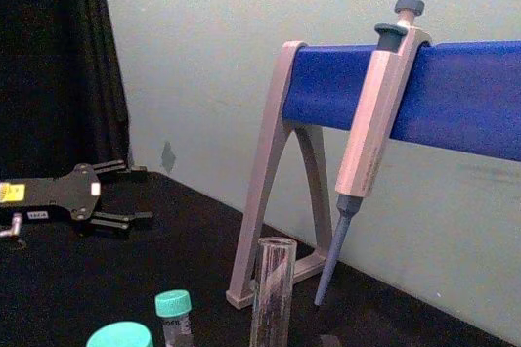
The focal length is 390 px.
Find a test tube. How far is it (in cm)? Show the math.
Position in the image: (277, 251)
Endpoints: (251, 330), (287, 334)
Size in the image = √((287 - 251)² + (334 - 330)²) = 36 px
Actual size ≈ 1.7 cm
Depth = focal length · actual size / size in the image = 390 · 1.7 / 36 = 18.4 cm
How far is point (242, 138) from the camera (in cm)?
63.2
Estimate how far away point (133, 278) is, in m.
0.491
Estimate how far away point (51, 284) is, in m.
0.481
